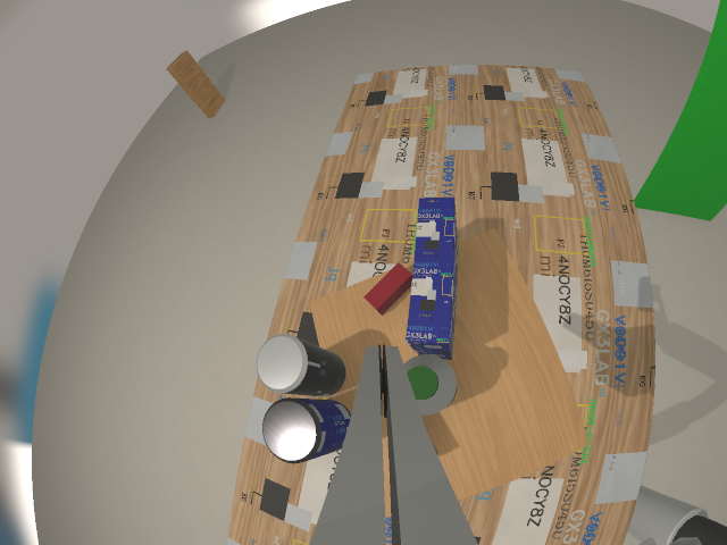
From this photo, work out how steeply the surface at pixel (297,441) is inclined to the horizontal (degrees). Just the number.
0
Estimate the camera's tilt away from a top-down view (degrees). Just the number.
29
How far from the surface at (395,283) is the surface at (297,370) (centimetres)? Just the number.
18
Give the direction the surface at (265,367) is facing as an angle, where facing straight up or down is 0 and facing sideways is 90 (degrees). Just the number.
0
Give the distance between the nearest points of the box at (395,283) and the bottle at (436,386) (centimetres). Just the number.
9
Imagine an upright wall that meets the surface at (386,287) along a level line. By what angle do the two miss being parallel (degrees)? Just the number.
89
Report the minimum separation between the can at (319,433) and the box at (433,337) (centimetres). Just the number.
12
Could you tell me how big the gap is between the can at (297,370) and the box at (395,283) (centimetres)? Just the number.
8
